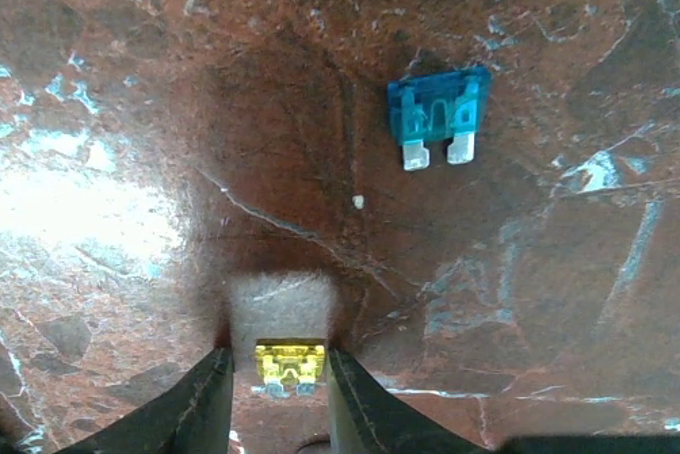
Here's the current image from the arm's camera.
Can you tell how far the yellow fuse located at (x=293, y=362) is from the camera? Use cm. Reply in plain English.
14.6 cm or so.
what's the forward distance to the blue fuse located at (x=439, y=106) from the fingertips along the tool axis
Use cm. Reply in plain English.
Estimated 1.2 cm.
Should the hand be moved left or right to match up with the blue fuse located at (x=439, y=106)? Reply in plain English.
It's right for the blue fuse located at (x=439, y=106).
